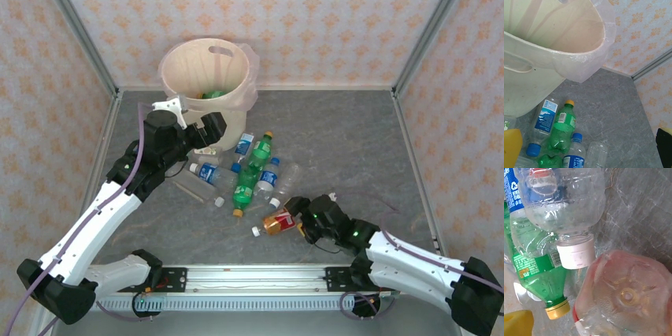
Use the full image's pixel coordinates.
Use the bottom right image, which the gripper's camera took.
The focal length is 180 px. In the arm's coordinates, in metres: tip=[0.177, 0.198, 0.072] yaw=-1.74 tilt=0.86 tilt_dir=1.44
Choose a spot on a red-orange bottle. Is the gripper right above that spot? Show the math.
Red-orange bottle: pixel (626, 303)
Going straight down, the gripper lands at: (610, 319)
Error right in the image ≈ 0.002 m
Error up in the image ≈ 0.006 m
Image right, in the arm's axes = (cos(yaw), sin(yaw)) = (cos(-1.74), sin(-1.74)) = (-0.168, -0.986)
Image up, in the arm's axes = (-sin(yaw), cos(yaw)) = (0.986, -0.168)
Move = error right × image right + error up × image up = 0.002 × (-0.168, -0.986) + 0.006 × (0.986, -0.168) = (0.006, -0.003) m
Goal = tip + move = (0.177, 0.198) + (0.006, -0.003) = (0.183, 0.195) m
Length of the move = √(0.006² + (-0.003)²) = 0.007 m
Lined up (within 0.02 m)? 0.007 < 0.02, so yes
